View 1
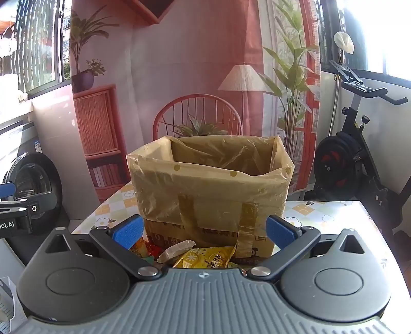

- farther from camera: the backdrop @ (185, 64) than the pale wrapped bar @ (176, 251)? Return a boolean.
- True
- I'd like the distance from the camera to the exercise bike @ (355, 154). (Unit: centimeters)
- 90.4 cm
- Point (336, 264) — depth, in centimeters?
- 5.2 cm
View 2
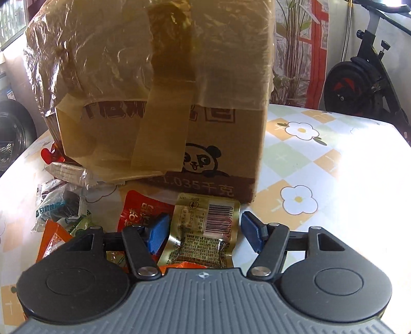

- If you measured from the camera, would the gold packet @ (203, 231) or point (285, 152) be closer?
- The gold packet @ (203, 231)
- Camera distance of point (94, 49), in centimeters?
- 10.8 cm
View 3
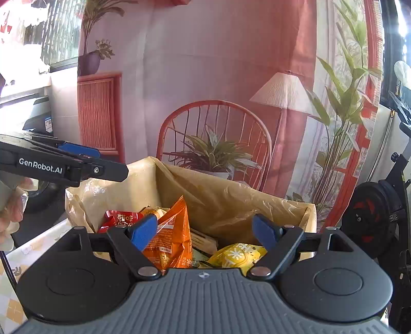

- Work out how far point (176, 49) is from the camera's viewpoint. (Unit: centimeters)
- 50.7 cm
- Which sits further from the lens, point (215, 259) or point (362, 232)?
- Point (362, 232)
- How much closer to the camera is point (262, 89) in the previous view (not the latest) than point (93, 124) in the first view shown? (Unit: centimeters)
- 59.1 cm
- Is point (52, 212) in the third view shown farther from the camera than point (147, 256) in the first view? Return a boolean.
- True
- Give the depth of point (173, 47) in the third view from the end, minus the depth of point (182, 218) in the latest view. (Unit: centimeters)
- 44.1 cm
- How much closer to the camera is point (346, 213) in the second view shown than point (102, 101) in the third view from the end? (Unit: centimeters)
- 51.4 cm
